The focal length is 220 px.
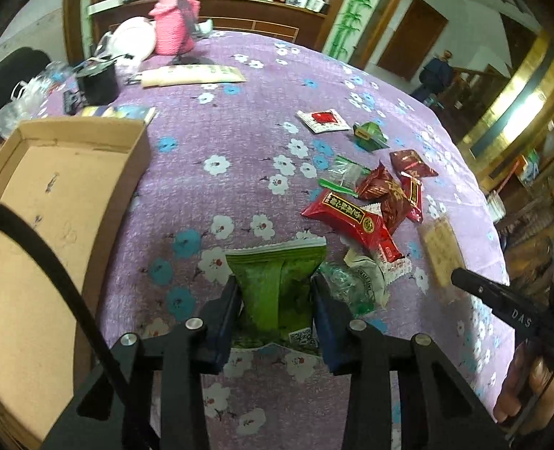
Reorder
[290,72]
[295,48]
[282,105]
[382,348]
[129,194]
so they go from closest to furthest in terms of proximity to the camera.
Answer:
[382,348] < [129,194] < [282,105] < [290,72] < [295,48]

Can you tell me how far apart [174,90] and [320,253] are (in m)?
0.263

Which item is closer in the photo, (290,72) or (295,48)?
(290,72)

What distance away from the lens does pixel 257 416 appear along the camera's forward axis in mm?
100

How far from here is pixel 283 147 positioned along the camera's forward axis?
216 mm

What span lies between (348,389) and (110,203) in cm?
20.1

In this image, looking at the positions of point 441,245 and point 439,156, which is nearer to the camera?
point 441,245

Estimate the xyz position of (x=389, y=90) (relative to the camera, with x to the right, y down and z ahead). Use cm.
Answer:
(28.4, -34.0, 43.3)

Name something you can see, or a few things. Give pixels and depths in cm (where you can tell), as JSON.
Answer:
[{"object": "red-and-white sachet", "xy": [322, 121], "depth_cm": 25.0}, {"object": "green snack packet", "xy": [277, 286], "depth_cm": 9.9}, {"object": "long cream packet", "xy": [192, 75], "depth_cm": 22.4}, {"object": "long red packet", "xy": [350, 220], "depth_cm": 17.1}, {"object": "open cardboard box", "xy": [41, 213]}]

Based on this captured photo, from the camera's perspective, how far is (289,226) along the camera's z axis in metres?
0.172

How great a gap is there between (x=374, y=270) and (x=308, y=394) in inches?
3.91

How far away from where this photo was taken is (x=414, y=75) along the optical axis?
3.014 metres

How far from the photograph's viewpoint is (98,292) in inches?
4.05

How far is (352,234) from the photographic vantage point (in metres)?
0.173

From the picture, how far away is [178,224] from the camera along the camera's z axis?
0.489 ft

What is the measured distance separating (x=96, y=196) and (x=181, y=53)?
31.5cm

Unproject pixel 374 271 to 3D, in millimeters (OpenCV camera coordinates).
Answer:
(71, 33, 148)

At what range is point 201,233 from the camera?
0.150 meters
